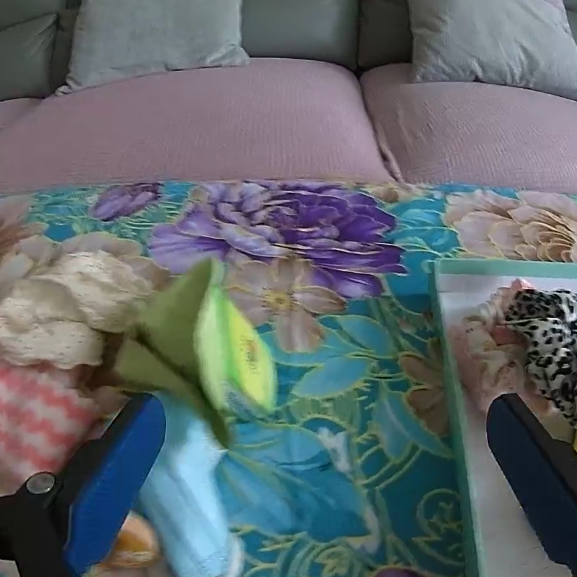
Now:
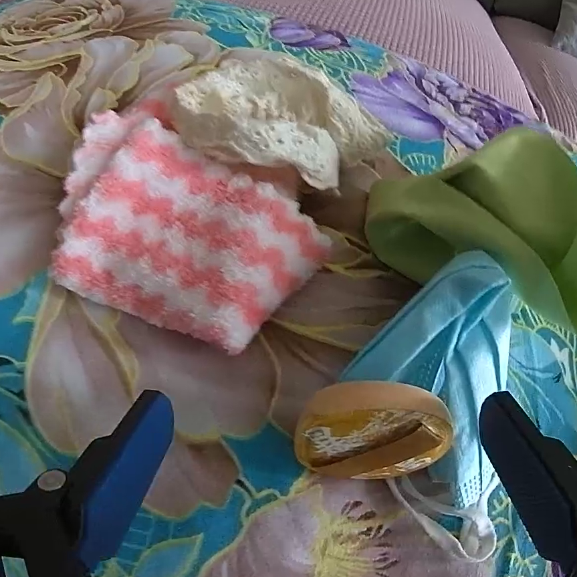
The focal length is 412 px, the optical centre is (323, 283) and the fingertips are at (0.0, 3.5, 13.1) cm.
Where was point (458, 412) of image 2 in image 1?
[170, 518]
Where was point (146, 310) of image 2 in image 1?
out of view
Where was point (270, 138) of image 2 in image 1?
[20, 347]
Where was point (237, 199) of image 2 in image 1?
[25, 389]
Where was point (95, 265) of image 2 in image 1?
out of view
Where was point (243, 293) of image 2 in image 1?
[30, 452]
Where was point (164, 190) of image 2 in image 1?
out of view
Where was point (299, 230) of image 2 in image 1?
[63, 401]
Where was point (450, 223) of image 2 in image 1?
[137, 375]
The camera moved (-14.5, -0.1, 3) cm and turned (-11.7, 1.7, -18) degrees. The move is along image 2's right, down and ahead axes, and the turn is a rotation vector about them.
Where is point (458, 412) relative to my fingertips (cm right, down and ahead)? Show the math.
Match in image 1: (170, 518)
Lens distortion: too large to triangulate
Depth ≈ 12.8 cm
Right of the camera ≈ 4.6 cm
Down from the camera ≈ 4.3 cm
Offset = (right, down, depth) - fingertips = (4.6, 4.3, 12.8) - (0.0, 3.5, 13.1) = (4.6, 0.8, -0.3) cm
Would the fingertips close on that exact spot? maybe
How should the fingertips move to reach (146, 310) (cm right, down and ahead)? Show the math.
Match in image 1: out of view, so can't triangulate
Depth ≈ 13.7 cm
Right of the camera ≈ -6.3 cm
Down from the camera ≈ 1.0 cm
Offset = (right, down, depth) - fingertips = (-6.3, 1.0, 13.7) - (0.0, 3.5, 13.1) = (-6.3, -2.5, 0.6) cm
Would the fingertips close on that exact spot? no
